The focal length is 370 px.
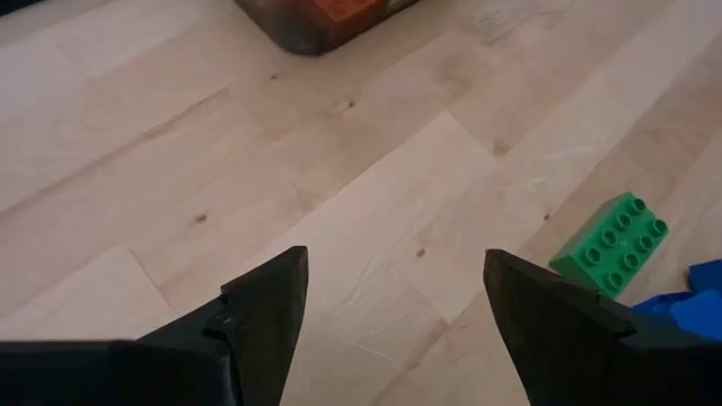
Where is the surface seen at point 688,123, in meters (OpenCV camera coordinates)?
(0.247, -0.064, 0.275)

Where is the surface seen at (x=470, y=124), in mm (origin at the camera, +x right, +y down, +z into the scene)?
(72, -55, 244)

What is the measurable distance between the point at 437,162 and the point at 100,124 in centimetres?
19.7

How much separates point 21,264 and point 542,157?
298mm

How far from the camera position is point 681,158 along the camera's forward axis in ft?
0.857

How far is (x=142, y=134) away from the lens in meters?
0.206

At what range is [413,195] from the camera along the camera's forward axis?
219 millimetres

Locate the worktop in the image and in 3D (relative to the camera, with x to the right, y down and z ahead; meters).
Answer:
[372, 169], at (0.006, -0.023, 0.221)

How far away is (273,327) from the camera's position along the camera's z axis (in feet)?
0.257

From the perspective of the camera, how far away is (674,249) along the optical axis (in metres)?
0.233

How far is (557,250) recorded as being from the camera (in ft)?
0.722

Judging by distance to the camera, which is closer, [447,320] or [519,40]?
[447,320]

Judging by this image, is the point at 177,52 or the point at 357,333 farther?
the point at 177,52

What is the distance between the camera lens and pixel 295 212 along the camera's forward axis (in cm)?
20.4

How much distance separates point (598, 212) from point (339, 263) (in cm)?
16.8

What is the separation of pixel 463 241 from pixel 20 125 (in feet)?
0.832

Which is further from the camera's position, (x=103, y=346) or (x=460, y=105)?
(x=460, y=105)

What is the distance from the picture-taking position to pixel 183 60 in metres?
0.228
